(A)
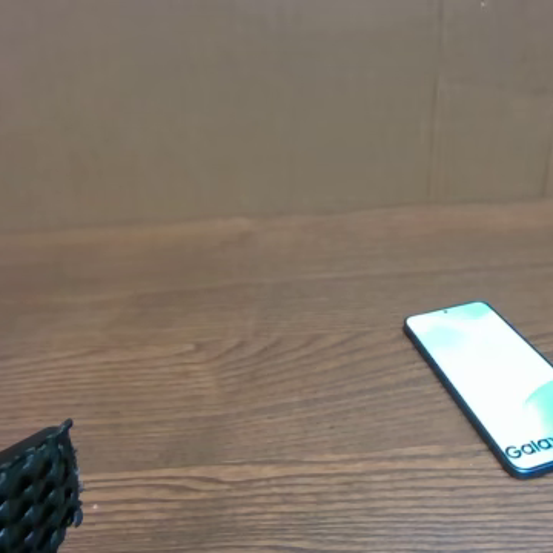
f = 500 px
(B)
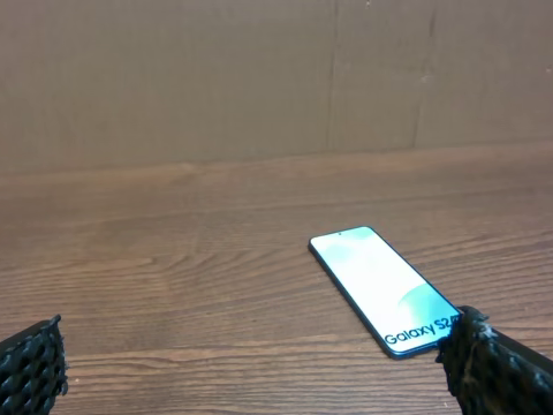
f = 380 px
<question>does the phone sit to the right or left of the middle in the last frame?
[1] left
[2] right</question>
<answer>2</answer>
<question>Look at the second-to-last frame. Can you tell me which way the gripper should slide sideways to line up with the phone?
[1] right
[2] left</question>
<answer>1</answer>
